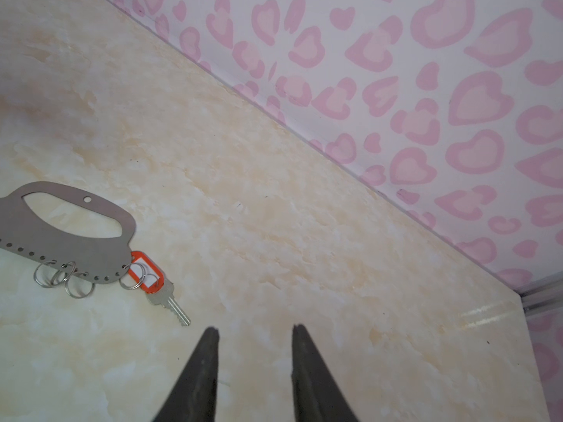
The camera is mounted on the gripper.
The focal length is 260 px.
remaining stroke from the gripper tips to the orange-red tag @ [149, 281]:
134 mm
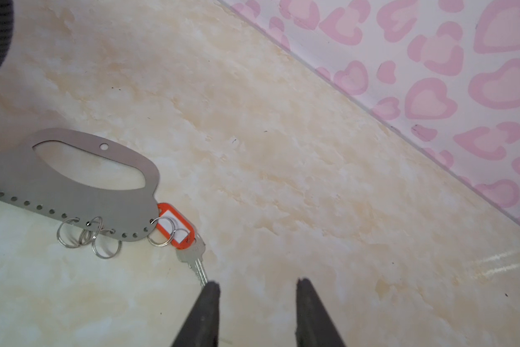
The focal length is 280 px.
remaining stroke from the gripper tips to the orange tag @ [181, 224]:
139 mm
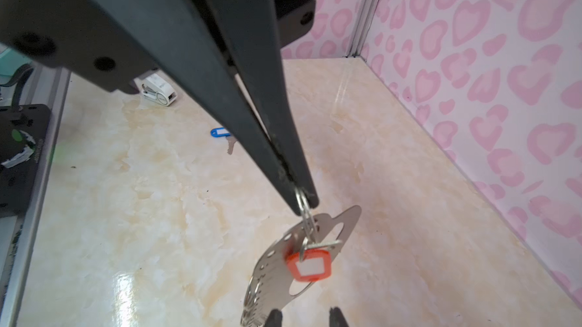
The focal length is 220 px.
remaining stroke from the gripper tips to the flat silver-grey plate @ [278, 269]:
28 mm
